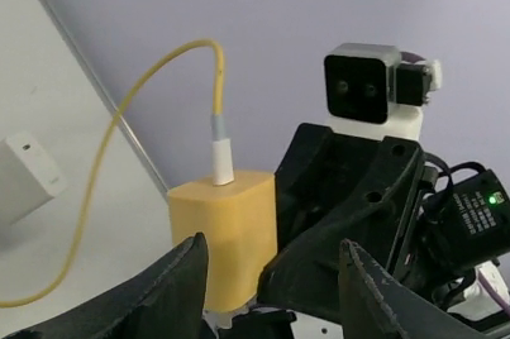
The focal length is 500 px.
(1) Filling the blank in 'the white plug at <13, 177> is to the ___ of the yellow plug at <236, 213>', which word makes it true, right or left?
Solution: left
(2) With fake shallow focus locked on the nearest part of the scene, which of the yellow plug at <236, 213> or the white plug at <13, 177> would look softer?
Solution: the white plug
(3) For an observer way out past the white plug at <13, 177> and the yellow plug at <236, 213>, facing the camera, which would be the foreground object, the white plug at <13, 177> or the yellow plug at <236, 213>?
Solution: the white plug
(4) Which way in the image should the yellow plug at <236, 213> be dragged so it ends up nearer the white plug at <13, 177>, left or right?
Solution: left
